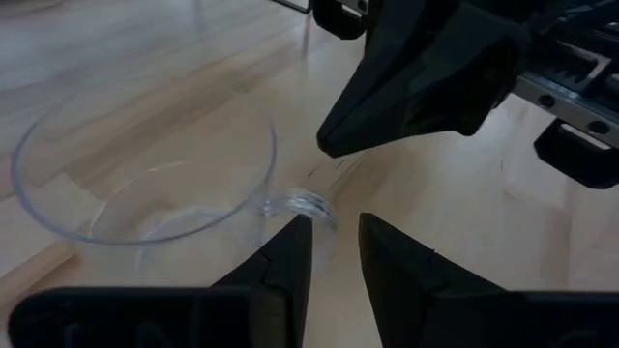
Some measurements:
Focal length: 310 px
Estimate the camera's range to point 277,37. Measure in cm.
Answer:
about 34.7cm
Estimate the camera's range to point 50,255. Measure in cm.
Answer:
about 14.3cm
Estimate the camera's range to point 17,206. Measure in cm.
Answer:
about 15.5cm
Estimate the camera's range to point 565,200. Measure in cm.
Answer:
about 24.2cm
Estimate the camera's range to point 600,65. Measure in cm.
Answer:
about 11.5cm
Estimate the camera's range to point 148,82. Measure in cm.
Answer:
about 23.2cm
